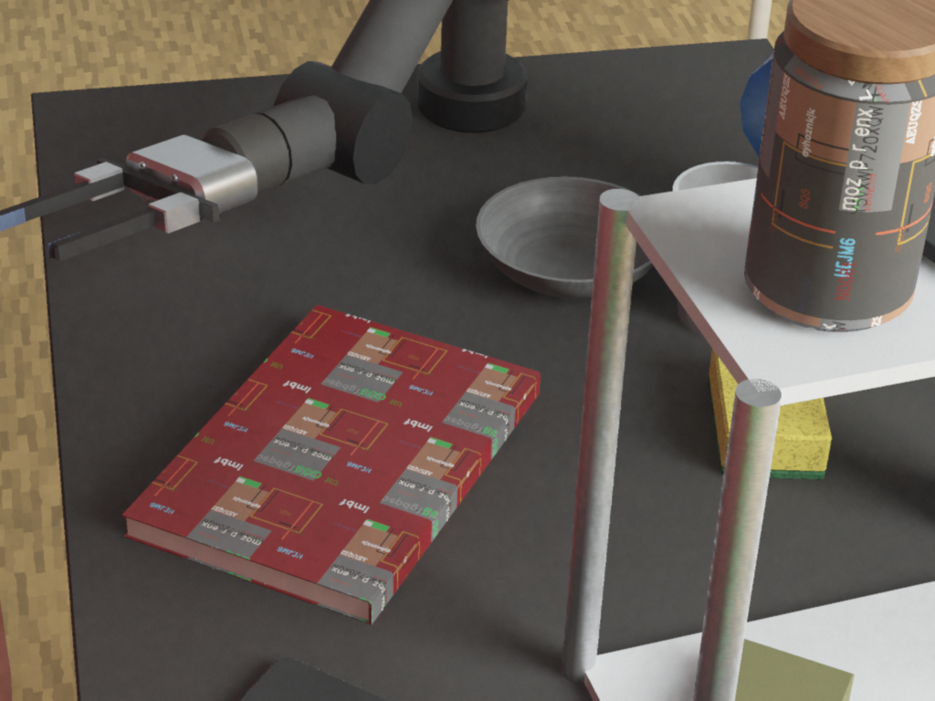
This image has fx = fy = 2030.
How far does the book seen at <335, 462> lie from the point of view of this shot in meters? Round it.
1.3 metres
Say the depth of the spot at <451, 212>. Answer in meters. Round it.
1.5 metres
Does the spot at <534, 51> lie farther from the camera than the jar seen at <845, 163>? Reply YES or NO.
YES
